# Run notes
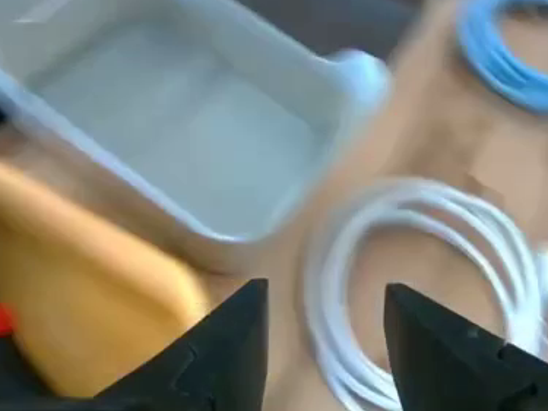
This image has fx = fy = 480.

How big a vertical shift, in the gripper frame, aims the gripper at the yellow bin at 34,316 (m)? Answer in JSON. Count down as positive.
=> {"down_m": 0.083}
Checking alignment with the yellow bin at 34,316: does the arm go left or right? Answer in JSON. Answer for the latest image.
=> {"estimate": "left"}
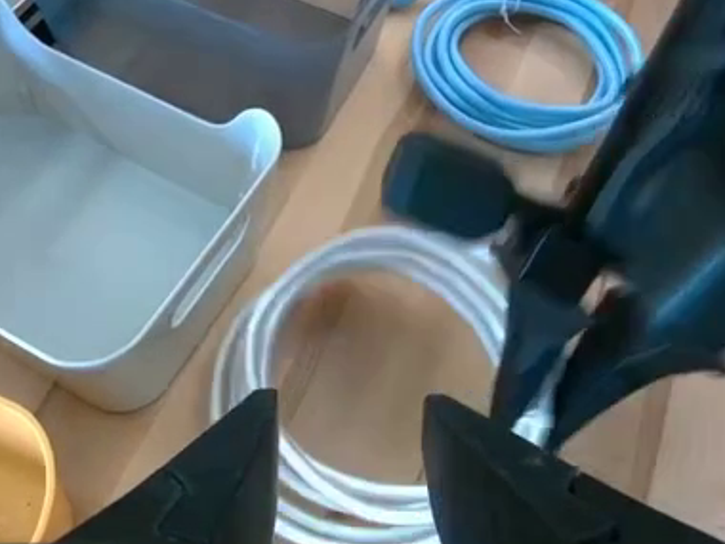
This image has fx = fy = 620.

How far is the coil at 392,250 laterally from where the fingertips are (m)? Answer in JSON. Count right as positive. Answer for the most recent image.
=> {"right_m": 0.038}
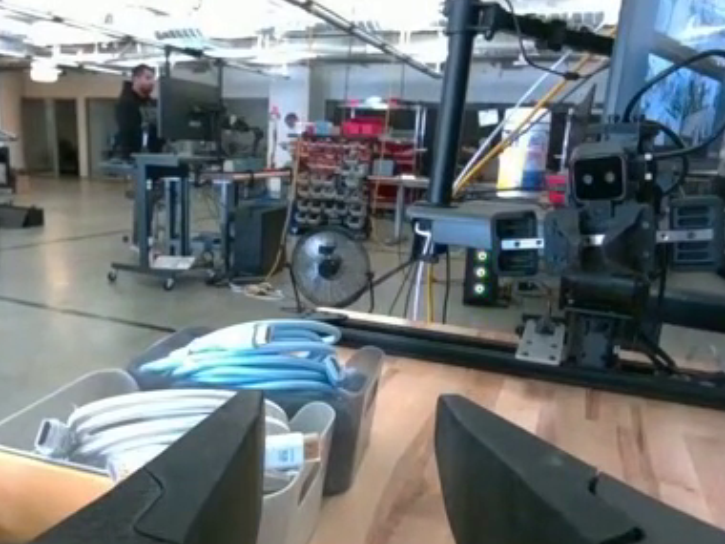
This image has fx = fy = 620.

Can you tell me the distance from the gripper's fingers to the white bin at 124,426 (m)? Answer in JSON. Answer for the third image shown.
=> {"estimate_m": 0.264}
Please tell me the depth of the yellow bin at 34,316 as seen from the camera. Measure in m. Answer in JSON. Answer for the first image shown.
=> {"estimate_m": 0.258}
